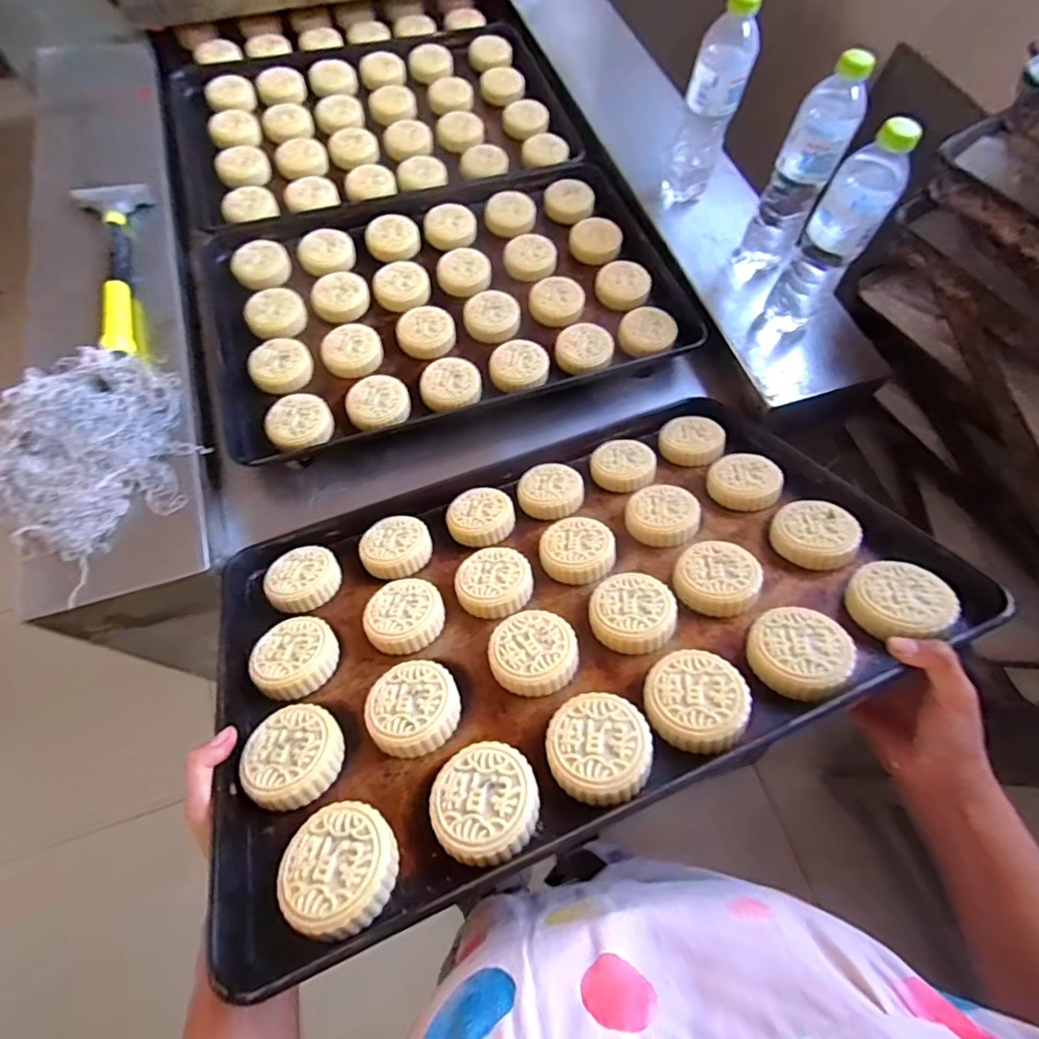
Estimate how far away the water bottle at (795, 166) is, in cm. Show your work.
Opposite edges: (866, 48), (740, 283)
Real size ~ 31.2 cm
Size in pixels = sqrt((866 - 740)**2 + (283 - 48)**2) = 267 px
Focal length ~ 540 px
Distance = focal length * real size / size in pixels = 540 * 31.2 / 267 = 63.1 cm
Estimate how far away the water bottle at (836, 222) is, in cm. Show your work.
Opposite edges: (915, 119), (759, 352)
Real size ~ 30.5 cm
Size in pixels = sqrt((915 - 759)**2 + (352 - 119)**2) = 280 px
Distance = focal length * real size / size in pixels = 540 * 30.5 / 280 = 58.8 cm
